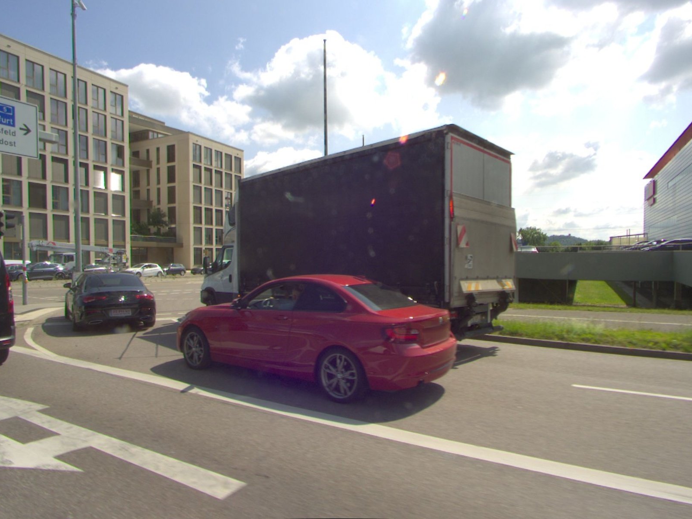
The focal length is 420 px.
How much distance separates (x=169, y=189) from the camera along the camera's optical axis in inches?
2985

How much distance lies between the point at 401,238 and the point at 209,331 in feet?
11.7

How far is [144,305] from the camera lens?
988 cm

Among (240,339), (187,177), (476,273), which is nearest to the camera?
(240,339)

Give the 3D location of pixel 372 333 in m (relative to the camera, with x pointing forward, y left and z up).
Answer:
(4.65, -0.29, -0.78)

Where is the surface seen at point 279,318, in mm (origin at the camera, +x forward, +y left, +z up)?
(5381, 848, -728)

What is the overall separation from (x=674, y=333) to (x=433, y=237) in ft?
17.7

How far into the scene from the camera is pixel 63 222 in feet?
177

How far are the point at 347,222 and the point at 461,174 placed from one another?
8.03ft

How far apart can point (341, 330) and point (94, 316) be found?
7076 millimetres

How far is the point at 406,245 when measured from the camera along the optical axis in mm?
7435

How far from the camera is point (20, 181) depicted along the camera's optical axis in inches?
1963

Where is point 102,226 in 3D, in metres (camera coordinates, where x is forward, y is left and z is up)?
(58.69, 34.13, 4.39)

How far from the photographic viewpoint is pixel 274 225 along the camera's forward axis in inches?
394

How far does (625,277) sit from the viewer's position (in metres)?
19.7

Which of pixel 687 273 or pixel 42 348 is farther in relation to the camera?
pixel 687 273

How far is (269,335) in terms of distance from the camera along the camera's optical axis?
546 centimetres

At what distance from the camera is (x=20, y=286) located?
20.7 ft

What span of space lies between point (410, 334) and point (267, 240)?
6333mm

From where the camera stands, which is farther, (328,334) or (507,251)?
(507,251)

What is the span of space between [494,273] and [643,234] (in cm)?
6150

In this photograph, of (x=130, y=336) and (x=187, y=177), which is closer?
(x=130, y=336)

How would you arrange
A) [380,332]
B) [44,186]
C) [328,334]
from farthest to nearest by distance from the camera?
[44,186] > [328,334] > [380,332]
